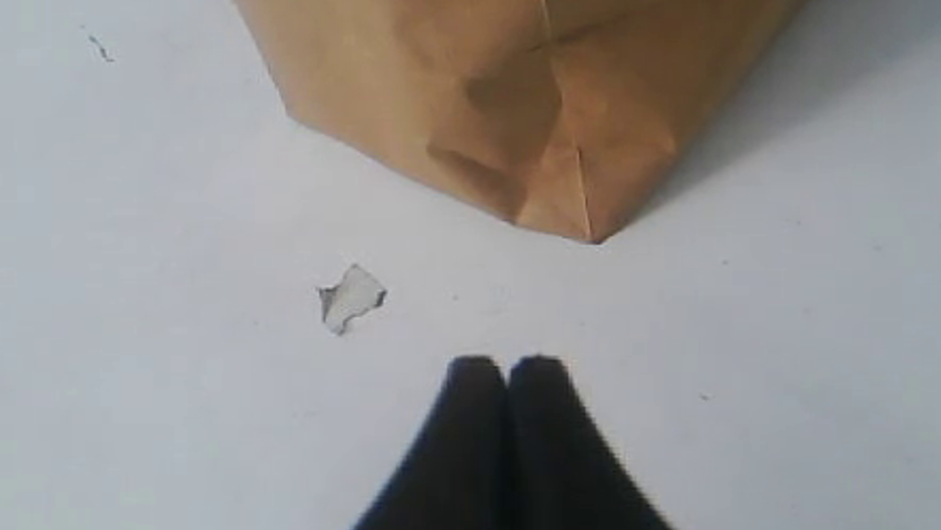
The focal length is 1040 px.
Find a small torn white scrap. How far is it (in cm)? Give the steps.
Position in the image: (358, 292)
Edge pixels: (321, 319), (373, 279)
Size in pixels = sqrt((373 - 321)**2 + (319 - 279)**2) = 66 px
True size ~ 2.0 cm
Depth = focal length * true size / size in pixels = 1040 * 2.0 / 66 = 31.5 cm
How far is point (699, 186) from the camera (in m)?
0.32
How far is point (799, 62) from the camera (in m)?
0.35
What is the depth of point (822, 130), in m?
0.32
